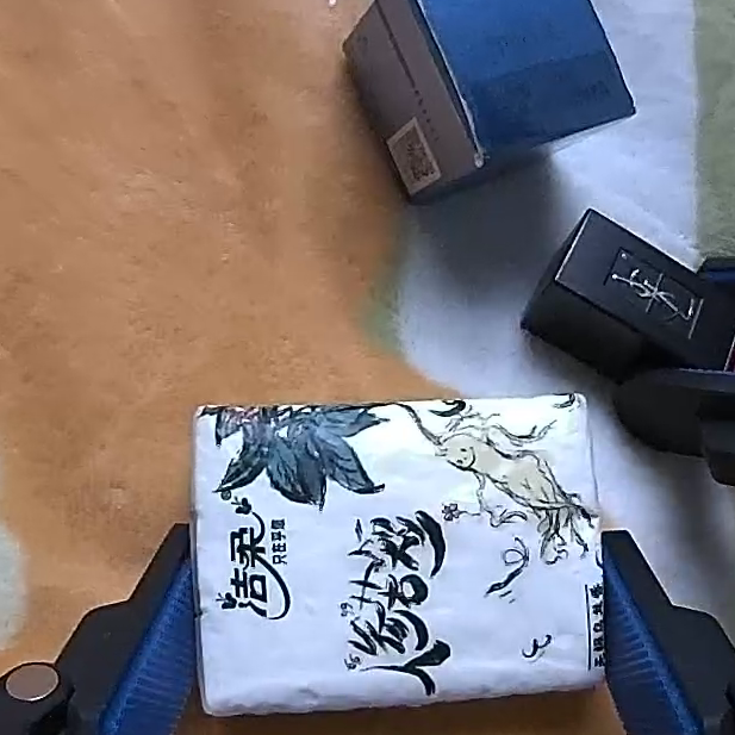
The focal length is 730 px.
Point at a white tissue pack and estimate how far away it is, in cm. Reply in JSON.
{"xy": [398, 552], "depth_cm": 10.4}
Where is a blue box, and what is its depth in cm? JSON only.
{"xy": [487, 69], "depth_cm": 11.2}
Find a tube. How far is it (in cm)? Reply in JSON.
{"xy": [624, 301], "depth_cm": 12.3}
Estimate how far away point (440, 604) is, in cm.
10.2
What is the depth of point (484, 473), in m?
0.11
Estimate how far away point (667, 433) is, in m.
0.13
